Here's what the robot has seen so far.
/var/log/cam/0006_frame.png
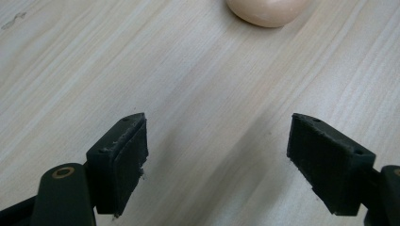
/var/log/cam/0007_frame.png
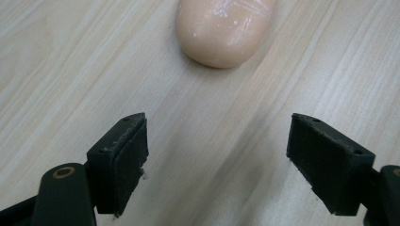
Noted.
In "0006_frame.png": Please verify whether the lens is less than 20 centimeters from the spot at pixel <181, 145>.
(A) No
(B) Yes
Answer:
(B)
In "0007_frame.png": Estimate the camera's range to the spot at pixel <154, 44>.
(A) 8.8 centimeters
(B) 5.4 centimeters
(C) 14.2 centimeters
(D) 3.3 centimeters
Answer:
(C)
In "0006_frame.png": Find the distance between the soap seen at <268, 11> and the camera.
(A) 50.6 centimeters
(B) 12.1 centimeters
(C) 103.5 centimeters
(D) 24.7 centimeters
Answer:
(B)
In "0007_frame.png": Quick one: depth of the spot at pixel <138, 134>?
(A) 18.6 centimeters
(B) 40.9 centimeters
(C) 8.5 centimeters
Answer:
(C)
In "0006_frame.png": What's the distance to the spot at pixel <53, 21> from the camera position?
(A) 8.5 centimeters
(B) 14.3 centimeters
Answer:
(B)
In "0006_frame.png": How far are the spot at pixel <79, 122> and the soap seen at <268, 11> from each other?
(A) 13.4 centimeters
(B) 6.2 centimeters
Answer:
(A)
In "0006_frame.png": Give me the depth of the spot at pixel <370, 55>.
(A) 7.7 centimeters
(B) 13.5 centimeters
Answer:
(B)
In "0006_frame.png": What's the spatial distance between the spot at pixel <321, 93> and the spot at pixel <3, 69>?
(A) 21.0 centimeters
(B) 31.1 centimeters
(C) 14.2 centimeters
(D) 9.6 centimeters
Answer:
(A)
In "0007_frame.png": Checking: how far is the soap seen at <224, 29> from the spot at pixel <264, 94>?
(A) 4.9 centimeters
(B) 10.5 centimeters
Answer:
(A)
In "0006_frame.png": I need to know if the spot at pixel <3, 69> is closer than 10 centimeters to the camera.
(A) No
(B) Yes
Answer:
(A)
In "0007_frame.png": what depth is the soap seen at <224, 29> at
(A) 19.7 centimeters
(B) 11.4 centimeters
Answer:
(B)
